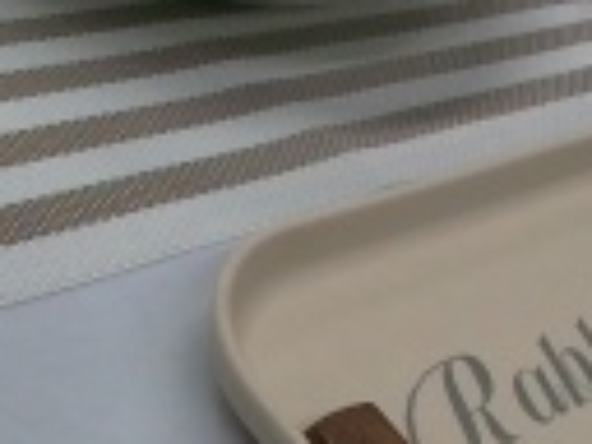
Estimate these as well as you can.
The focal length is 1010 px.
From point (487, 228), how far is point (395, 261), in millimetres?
It's about 32 mm.
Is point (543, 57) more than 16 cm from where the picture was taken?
yep
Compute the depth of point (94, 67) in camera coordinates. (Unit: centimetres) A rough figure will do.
I'd estimate 25 cm.
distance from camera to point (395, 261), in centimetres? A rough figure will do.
22 cm from the camera.
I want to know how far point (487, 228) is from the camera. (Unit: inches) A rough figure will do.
10 in, roughly.
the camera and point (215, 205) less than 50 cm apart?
yep
